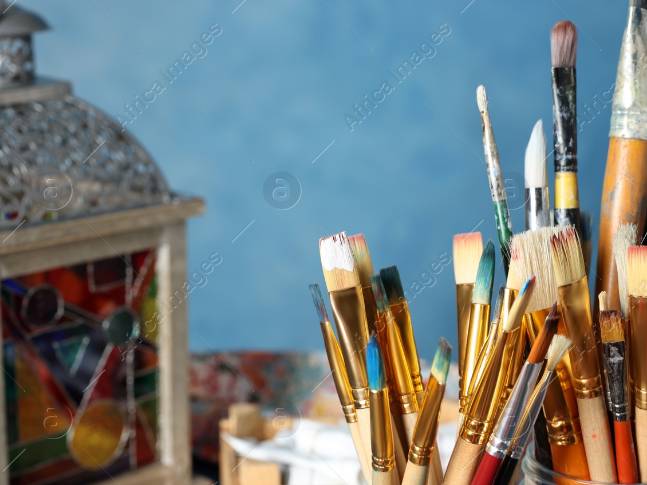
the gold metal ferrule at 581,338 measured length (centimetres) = 4.5
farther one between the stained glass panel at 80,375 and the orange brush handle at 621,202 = stained glass panel
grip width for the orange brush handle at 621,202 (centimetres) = 1.8
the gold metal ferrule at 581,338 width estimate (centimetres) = 1.0
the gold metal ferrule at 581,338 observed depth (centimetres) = 52.1
